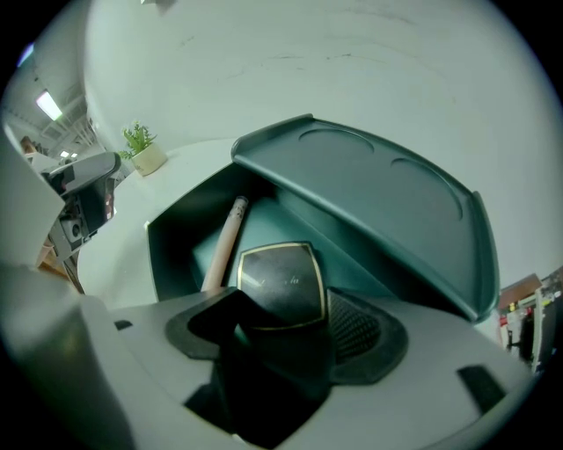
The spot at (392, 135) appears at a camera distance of 7.0 inches.
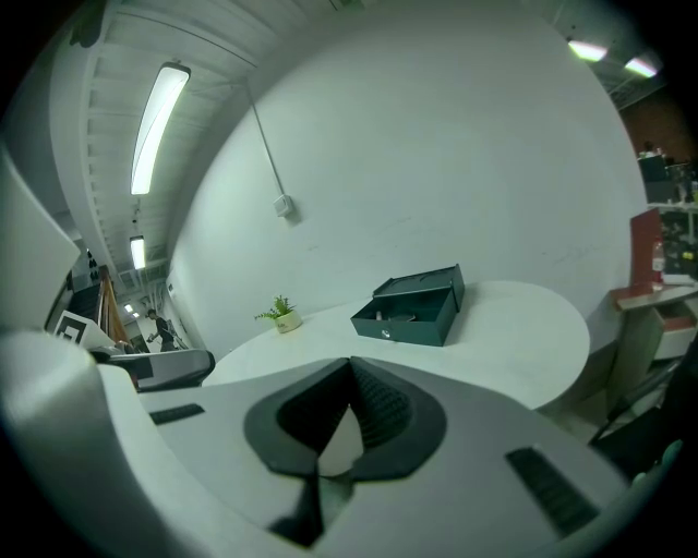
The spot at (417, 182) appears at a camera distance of 21.4 inches.
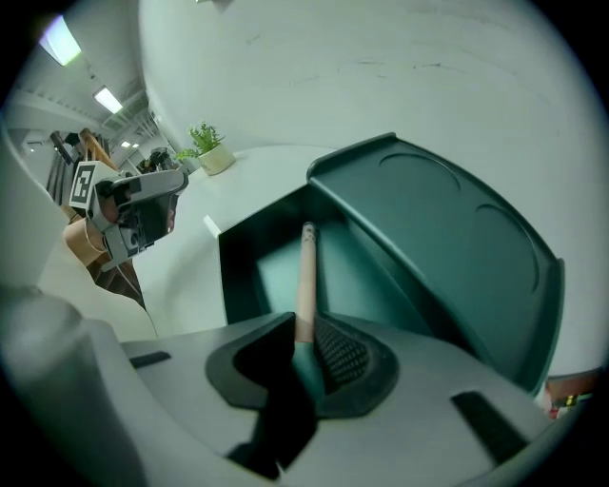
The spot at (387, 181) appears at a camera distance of 4.4 inches.
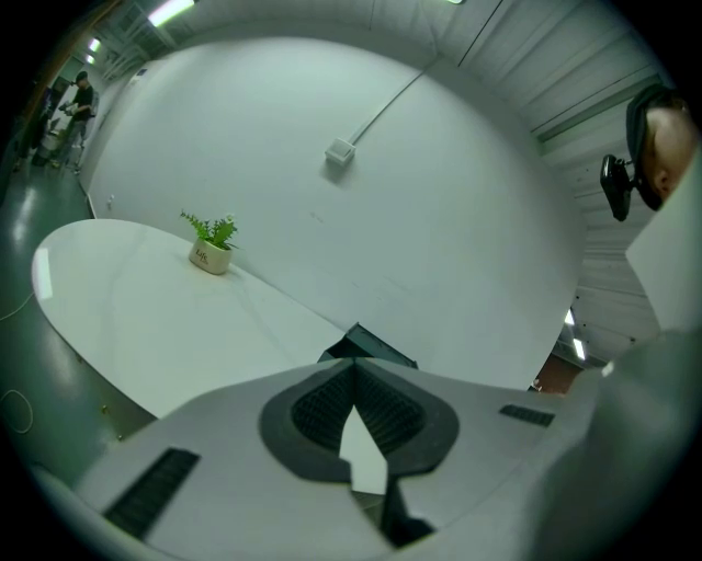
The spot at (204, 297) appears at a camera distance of 12.0 inches.
